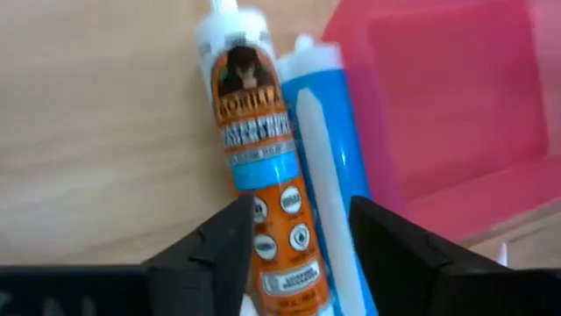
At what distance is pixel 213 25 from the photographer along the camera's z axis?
0.167m

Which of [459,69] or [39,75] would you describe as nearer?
[39,75]

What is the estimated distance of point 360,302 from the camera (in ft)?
0.682

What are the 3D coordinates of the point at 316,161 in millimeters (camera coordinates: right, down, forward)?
(23, 1, 191)

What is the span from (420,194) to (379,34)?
0.485 feet

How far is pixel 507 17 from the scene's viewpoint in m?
0.279

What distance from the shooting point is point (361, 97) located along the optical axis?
0.786 feet

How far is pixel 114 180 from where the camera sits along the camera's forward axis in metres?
0.195

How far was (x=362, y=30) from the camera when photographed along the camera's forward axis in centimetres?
23.6

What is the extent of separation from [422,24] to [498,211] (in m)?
0.204

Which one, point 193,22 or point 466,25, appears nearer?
point 193,22

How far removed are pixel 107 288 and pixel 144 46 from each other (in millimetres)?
198

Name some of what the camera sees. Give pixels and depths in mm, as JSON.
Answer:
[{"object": "blue cartridge", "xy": [324, 175], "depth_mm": 192}, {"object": "brown-and-orange caulk cartridge", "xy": [254, 167], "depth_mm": 172}]

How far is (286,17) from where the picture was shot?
0.219 metres

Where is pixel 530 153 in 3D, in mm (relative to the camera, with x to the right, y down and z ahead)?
(264, -8, 299)

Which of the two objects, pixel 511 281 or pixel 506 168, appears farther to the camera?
pixel 506 168

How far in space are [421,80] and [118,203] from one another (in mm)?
267

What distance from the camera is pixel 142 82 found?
19.5 centimetres
